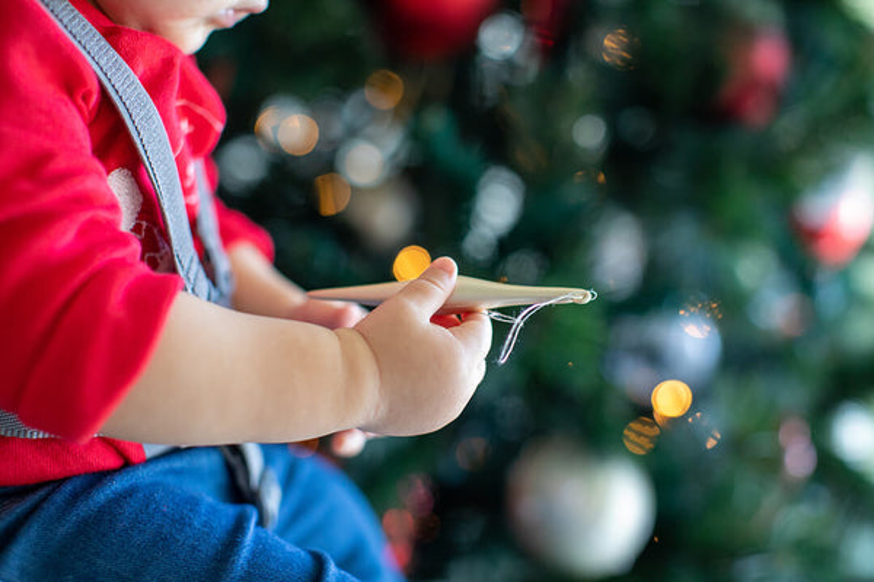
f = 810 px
The gray strap at 213,239 is how far from the camera? 15.0 inches
I want to know how far the red ornament at 755,76 is from the camera. 19.8 inches
Compute the real length of the red ornament at 755,76. 2.4 inches
